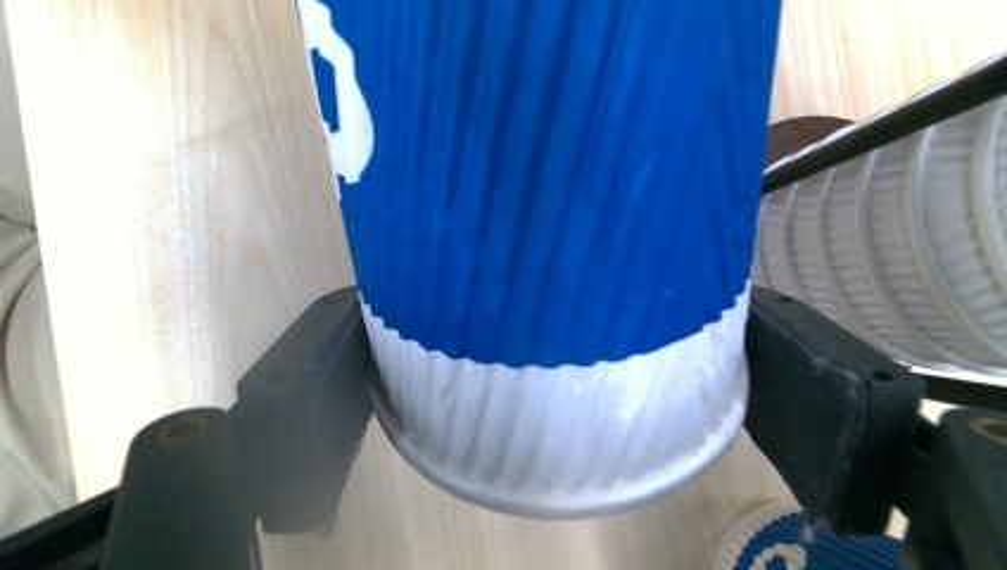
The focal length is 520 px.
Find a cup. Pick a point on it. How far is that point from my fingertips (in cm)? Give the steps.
Where the fingertips would meet: at (543, 323), depth ≈ 11.2 cm
Cup: at (552, 238), depth ≈ 5.7 cm
Forward = object depth − fingertip depth = 5.7 − 11.2 = -5.5 cm
Right of the fingertips ≈ -0.3 cm
Down from the fingertips ≈ -1.3 cm
Distance = √(forward² + right² + down²) = √((-5.5)² + (-0.3)² + (-1.3)²) = 5.7 cm
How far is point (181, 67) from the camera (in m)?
0.188
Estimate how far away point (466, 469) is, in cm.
7.5
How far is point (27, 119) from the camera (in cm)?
18.3
